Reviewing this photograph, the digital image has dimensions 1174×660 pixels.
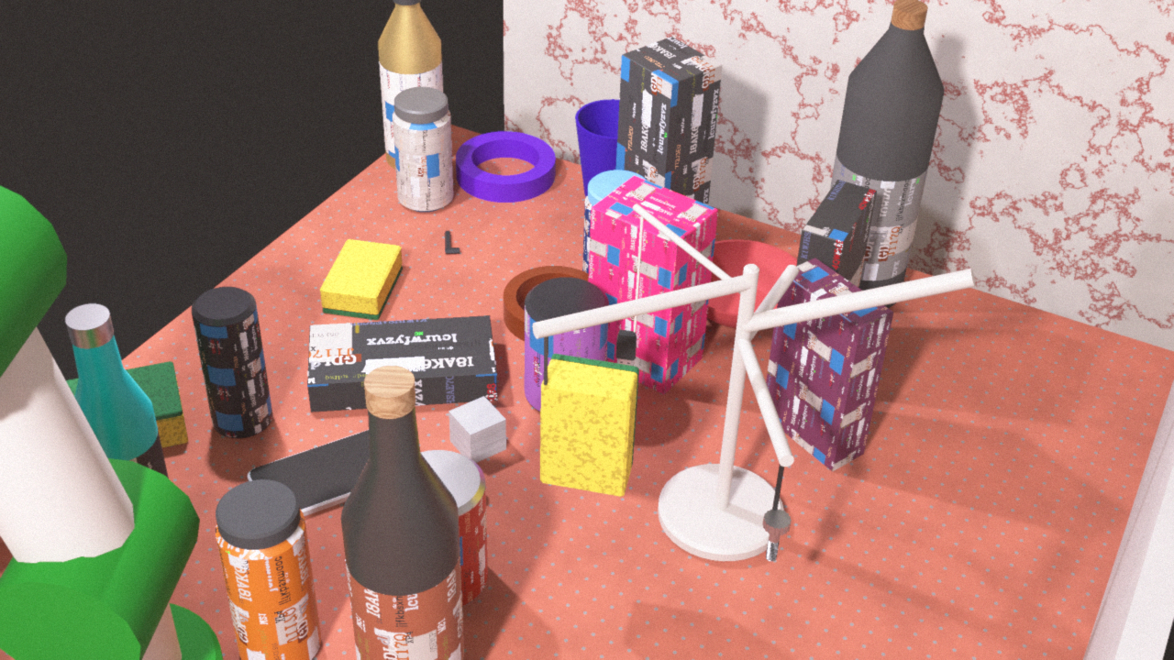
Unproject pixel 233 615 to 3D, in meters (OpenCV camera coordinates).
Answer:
(-0.254, 0.205, 1.006)

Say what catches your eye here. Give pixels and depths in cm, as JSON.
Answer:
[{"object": "block", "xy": [478, 430], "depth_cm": 119.7}]

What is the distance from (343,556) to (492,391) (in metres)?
0.221

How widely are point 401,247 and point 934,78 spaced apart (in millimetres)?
564

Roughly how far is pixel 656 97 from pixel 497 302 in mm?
256

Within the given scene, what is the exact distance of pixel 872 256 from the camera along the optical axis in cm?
135.7

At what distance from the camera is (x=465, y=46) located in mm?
3518

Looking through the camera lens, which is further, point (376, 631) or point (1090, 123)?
point (1090, 123)

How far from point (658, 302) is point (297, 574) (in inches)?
12.47

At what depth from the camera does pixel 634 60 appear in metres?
1.362

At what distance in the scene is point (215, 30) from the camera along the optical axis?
354.4 cm

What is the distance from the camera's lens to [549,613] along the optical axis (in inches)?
42.86

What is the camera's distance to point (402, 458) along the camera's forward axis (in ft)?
2.826

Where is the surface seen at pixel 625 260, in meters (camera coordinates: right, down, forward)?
(0.034, -0.061, 1.234)

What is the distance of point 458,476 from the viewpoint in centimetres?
104.8

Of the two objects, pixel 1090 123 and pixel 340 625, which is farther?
pixel 1090 123

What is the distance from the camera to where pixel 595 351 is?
48.21 inches

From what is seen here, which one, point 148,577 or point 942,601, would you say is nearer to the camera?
point 148,577
